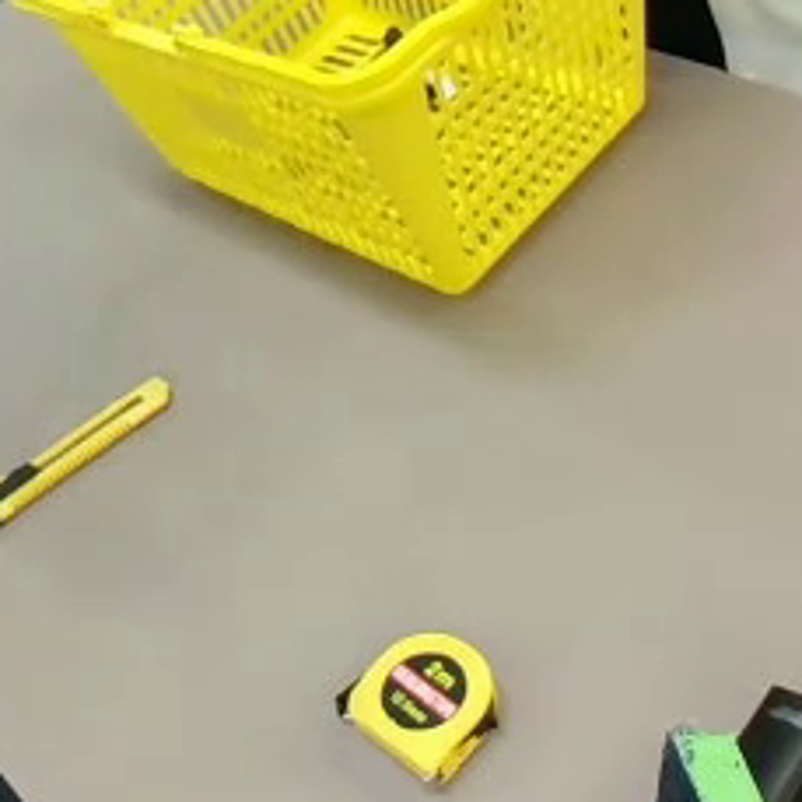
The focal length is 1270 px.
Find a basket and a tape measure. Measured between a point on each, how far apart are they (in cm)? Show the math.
Basket: pixel (358, 1), depth ≈ 91.1 cm
Tape measure: pixel (422, 702), depth ≈ 53.4 cm
Offset across the image ≈ 41.3 cm
Depth offset = 91.1 - 53.4 = 37.7 cm
Distance = sqrt(offset across the image^2 + depth offset^2) = sqrt(41.3^2 + 37.7^2) = 55.9 cm
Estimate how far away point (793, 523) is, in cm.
54.6
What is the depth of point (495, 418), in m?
0.65
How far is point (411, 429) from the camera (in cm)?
66.5
